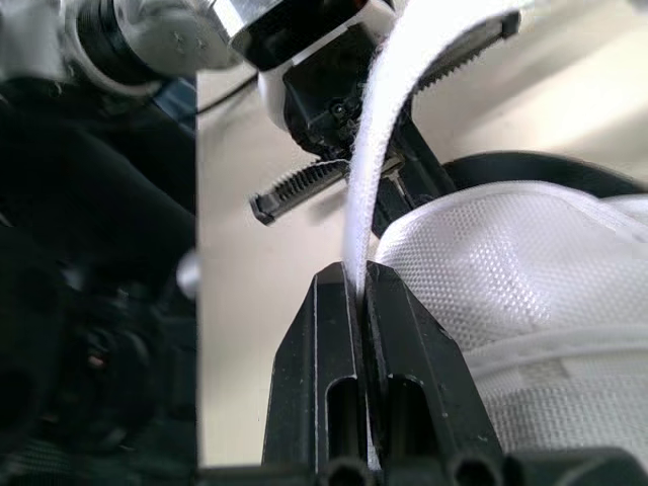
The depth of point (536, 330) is 0.084 meters.
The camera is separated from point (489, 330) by 0.089 meters.
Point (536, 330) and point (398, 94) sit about 0.058 meters from each other.
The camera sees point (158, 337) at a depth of 0.314 meters.
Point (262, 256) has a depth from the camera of 0.243 meters.
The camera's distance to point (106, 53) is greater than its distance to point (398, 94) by 0.135 meters.
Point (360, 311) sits 0.090 meters from the camera.
